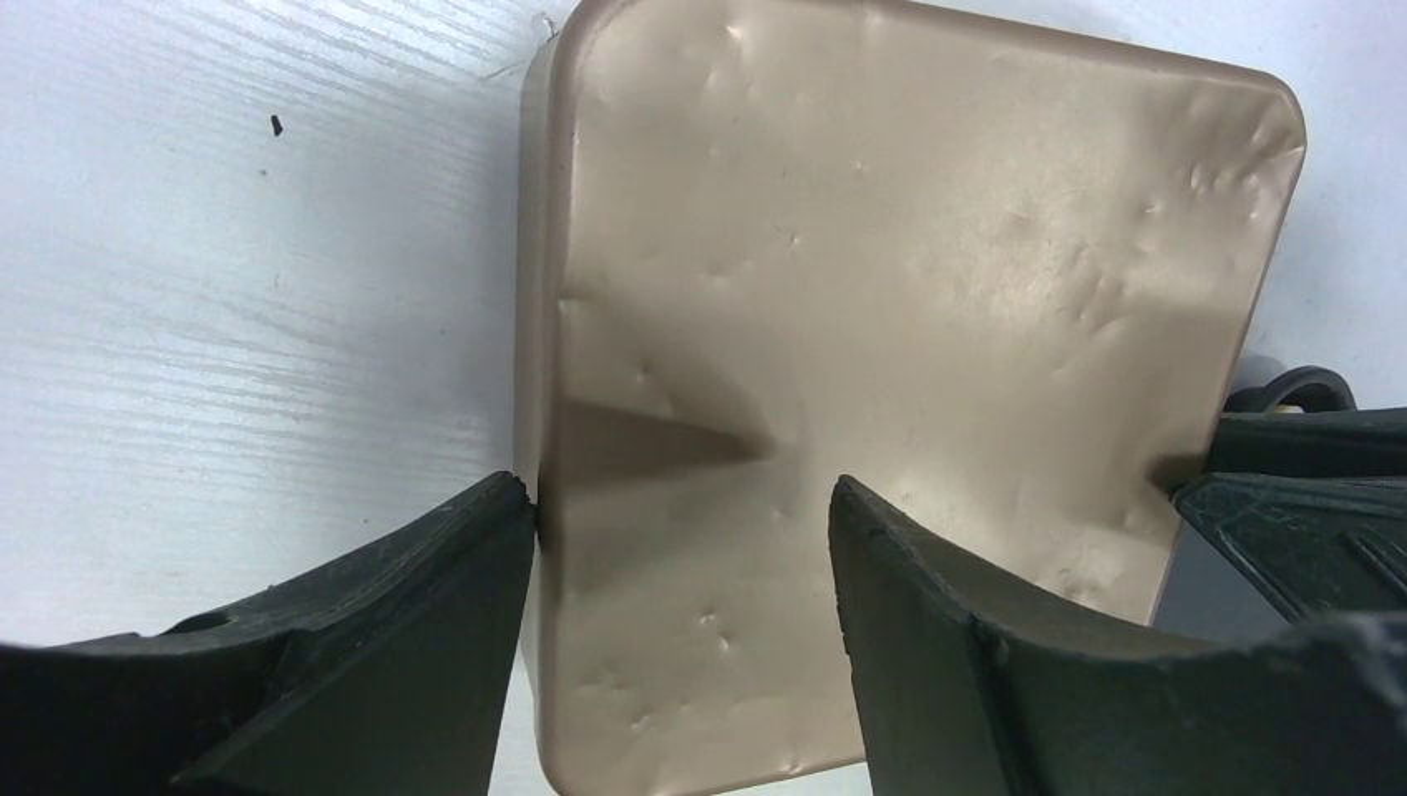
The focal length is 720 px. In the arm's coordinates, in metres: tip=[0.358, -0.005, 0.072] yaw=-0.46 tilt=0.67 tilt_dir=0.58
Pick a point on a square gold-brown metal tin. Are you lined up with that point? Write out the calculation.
Square gold-brown metal tin: at (901, 216)
Spot straight below the gripper: (674, 488)
Offset right in the picture ≈ 0.049 m
Offset up in the picture ≈ 0.054 m
Picture right, in the arm's axes = (cos(yaw), sin(yaw)) = (cos(-0.46), sin(-0.46)) = (0.896, -0.444)
Picture up, in the arm's axes = (-sin(yaw), cos(yaw)) = (0.444, 0.896)
Move = offset right × picture right + offset up × picture up = 0.049 × (0.896, -0.444) + 0.054 × (0.444, 0.896) = (0.068, 0.027) m
New position = tip + move = (0.358, -0.005) + (0.068, 0.027) = (0.426, 0.022) m
Distance to move = √(0.068² + 0.027²) = 0.073 m
Lined up (within 0.02 m)? 0.073 ≥ 0.02, so no
